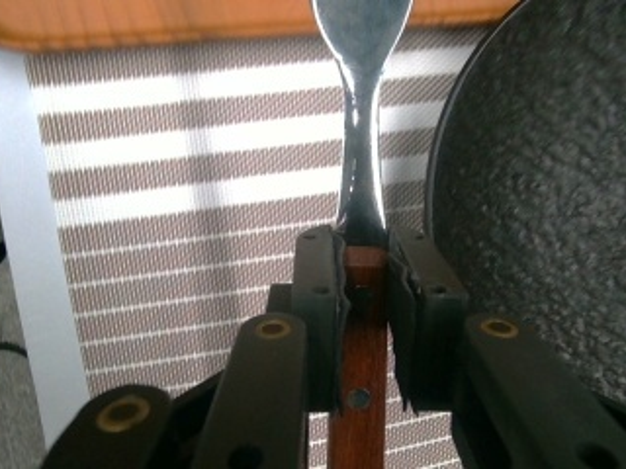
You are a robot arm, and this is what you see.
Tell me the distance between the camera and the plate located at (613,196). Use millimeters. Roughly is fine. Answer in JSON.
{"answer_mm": 196}
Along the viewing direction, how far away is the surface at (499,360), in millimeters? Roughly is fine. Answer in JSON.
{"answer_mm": 61}
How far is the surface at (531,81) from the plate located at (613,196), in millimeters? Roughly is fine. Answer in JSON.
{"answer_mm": 70}
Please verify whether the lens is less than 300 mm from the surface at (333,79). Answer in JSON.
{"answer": true}
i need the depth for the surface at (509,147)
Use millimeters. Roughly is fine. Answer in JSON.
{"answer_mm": 184}
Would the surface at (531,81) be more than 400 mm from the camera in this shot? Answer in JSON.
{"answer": false}
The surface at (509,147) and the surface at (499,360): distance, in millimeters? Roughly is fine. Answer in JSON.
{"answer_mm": 147}
